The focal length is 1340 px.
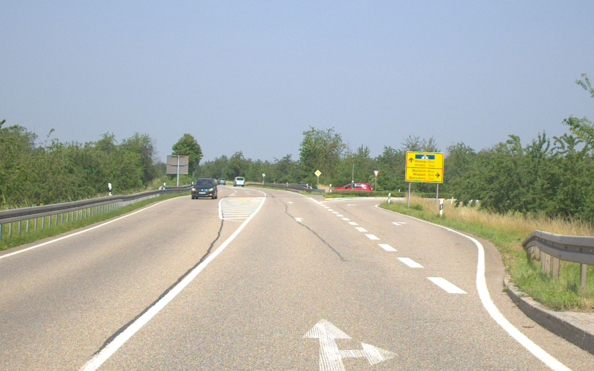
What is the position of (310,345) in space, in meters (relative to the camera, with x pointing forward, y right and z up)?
(11.96, 0.12, -1.42)

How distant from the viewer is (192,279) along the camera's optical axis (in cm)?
1884

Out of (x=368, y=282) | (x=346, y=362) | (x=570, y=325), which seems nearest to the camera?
(x=346, y=362)

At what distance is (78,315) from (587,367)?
5651mm

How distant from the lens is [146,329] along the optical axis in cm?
1276

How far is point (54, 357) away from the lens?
1078cm

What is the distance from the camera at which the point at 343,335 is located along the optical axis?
41.8 feet

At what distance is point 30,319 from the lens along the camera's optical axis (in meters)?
13.9

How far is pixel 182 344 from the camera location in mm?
11772

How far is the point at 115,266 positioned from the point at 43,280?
2.92 m

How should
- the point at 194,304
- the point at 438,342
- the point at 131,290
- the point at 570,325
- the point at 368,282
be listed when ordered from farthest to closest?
the point at 368,282 → the point at 131,290 → the point at 194,304 → the point at 570,325 → the point at 438,342

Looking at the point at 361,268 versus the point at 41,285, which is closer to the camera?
the point at 41,285

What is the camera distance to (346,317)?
47.2 ft

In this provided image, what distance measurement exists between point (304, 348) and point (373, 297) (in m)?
5.38

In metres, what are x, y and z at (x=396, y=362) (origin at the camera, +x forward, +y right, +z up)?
(10.84, 0.80, -1.42)

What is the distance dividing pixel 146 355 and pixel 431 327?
3769mm

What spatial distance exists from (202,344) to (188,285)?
6.17 m

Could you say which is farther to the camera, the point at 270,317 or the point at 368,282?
the point at 368,282

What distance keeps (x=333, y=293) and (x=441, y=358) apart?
612cm

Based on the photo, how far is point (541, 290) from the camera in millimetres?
16369

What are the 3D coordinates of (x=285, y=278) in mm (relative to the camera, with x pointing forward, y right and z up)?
(19423, -175, -1336)

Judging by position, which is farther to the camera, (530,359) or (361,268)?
(361,268)

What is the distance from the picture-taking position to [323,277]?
65.7 ft
